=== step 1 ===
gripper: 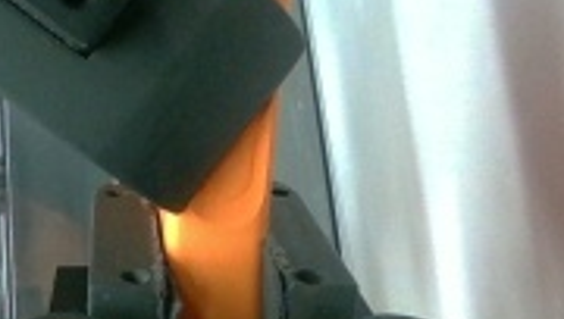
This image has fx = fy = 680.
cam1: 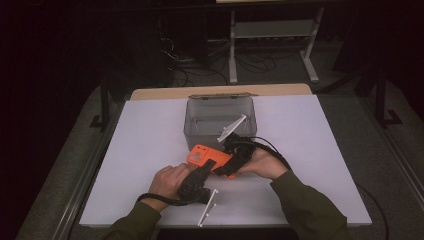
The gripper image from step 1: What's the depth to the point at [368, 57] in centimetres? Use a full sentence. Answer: From where the picture was taken, the point at [368, 57] is about 20.6cm away.
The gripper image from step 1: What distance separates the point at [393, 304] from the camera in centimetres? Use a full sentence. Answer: The distance from the camera to the point at [393, 304] is 19.8cm.
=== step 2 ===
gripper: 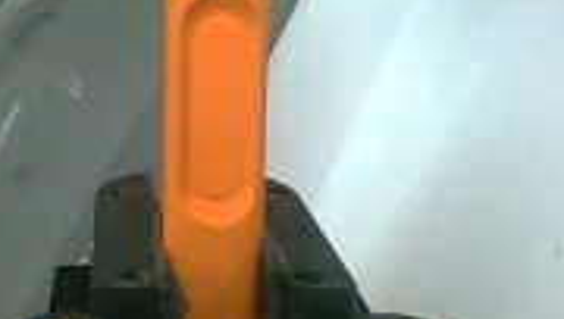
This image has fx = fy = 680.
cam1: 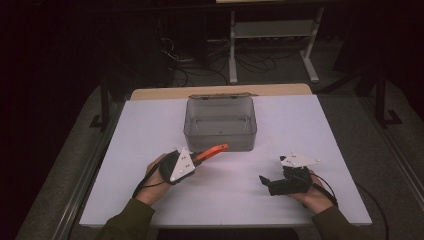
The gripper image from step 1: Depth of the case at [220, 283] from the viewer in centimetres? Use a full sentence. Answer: The estimated depth of the case at [220, 283] from the camera is 8.1cm.
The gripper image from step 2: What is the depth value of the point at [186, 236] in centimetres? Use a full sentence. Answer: The point at [186, 236] has a depth from the camera of 8.3cm.
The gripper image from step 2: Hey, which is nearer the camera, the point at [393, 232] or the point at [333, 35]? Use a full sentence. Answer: From the camera's viewpoint, the closer of the point at [393, 232] and the point at [333, 35] is the point at [393, 232].
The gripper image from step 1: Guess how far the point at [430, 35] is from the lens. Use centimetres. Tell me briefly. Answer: The camera is separated from the point at [430, 35] by 18.3cm.
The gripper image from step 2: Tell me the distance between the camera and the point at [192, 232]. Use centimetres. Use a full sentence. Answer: The camera sees the point at [192, 232] at a depth of 8.3cm.
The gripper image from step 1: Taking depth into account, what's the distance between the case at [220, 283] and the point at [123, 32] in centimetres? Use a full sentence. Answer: The actual distance between the case at [220, 283] and the point at [123, 32] is close to 3.9cm.
